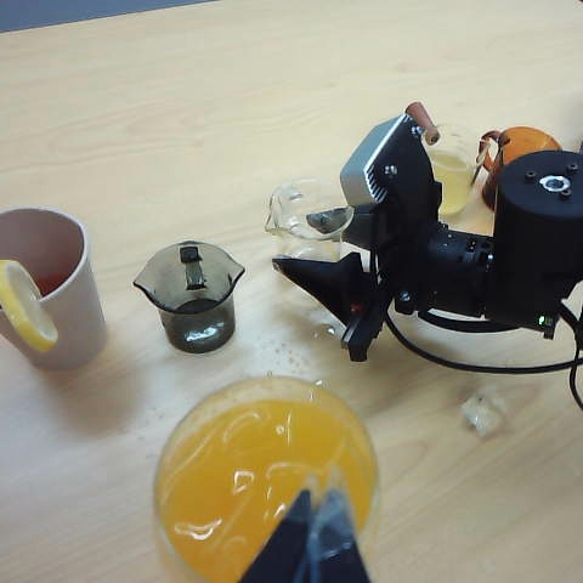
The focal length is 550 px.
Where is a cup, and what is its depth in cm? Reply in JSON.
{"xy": [45, 239], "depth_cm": 35.3}
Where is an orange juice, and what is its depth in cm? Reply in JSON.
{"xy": [271, 437], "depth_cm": 19.7}
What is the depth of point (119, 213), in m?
0.46
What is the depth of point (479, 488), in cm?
37.0
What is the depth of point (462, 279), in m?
0.34
